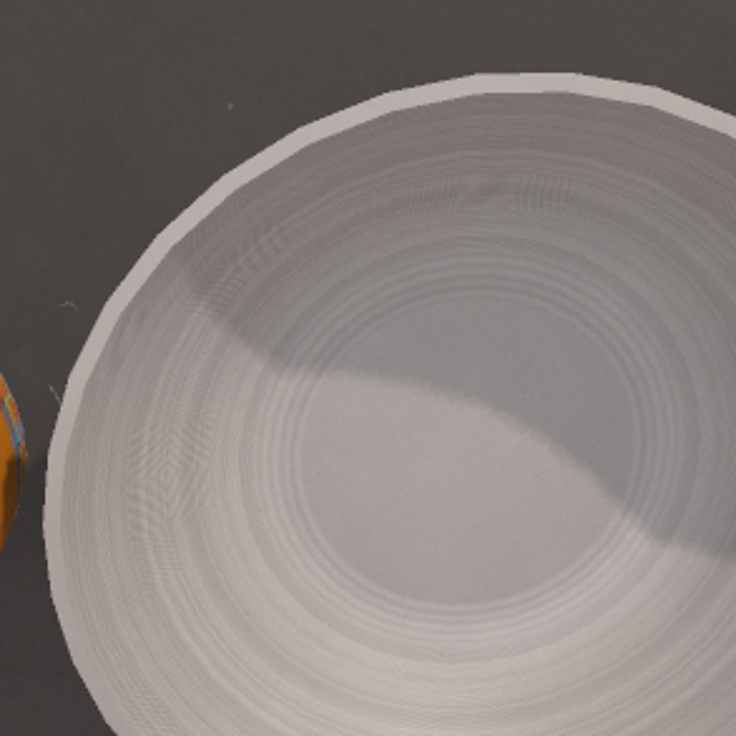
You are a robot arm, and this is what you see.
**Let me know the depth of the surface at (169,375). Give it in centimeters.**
approx. 24.4 cm

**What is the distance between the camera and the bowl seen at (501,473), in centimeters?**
approx. 27.7 cm

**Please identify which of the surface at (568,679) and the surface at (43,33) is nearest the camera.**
the surface at (43,33)

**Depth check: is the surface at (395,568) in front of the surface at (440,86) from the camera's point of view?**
no

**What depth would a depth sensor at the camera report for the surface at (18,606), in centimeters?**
approx. 28.2 cm

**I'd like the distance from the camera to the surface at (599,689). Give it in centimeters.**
approx. 28.4 cm

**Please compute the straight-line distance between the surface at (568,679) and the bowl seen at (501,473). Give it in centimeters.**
approx. 5.2 cm

